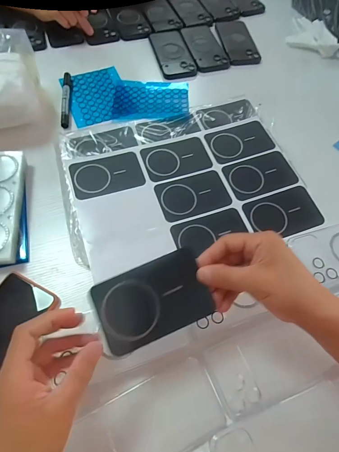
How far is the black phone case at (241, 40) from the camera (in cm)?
64.2
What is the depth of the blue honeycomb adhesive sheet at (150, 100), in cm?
54.8
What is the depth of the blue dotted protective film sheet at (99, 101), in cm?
54.8
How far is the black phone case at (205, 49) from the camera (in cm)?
62.3
